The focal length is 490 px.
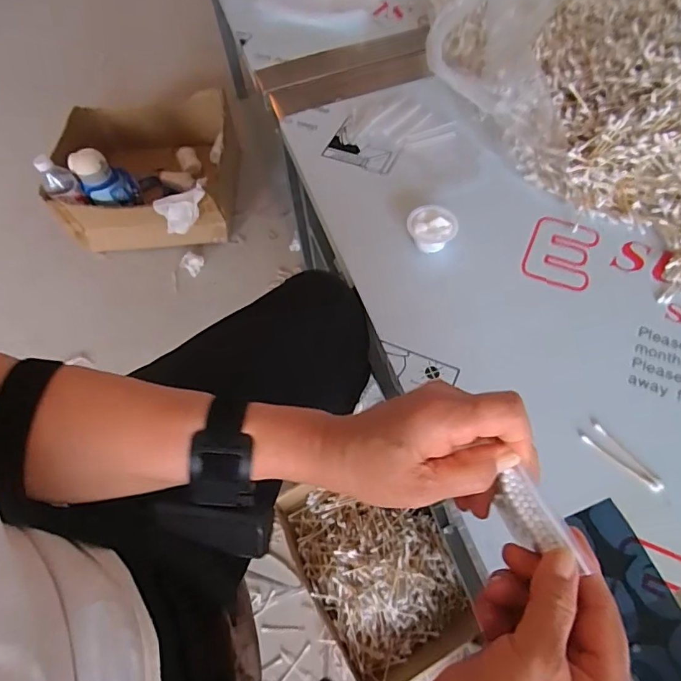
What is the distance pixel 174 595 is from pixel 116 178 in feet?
3.211

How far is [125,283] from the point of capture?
1148 mm

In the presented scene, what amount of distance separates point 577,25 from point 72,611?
2.956ft

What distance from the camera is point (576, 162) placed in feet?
1.816

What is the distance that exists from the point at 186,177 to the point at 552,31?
0.877m

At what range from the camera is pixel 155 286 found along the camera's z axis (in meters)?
1.130

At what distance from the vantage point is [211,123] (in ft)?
4.177

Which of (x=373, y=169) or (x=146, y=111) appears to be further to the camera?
(x=146, y=111)

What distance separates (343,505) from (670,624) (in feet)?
1.730

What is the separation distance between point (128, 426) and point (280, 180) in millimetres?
1068

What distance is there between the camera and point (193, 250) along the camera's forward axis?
1.160 metres

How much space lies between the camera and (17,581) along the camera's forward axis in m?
0.182

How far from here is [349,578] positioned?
29.24 inches

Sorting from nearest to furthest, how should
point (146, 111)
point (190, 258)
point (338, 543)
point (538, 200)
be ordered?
point (538, 200) < point (338, 543) < point (190, 258) < point (146, 111)

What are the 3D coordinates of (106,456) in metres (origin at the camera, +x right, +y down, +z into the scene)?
(-0.127, 0.063, 0.264)

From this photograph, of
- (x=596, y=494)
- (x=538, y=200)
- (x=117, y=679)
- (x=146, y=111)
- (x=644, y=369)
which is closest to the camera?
(x=117, y=679)

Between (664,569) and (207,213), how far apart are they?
104.3 centimetres

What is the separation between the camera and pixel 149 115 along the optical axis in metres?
1.252

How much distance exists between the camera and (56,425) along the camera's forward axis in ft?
0.832

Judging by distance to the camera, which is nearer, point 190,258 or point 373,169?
point 373,169

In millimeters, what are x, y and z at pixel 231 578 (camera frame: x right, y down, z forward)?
(-90, 198, 401)

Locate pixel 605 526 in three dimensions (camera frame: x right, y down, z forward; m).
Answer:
(0.219, 0.154, 0.399)

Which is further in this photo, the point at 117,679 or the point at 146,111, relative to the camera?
the point at 146,111
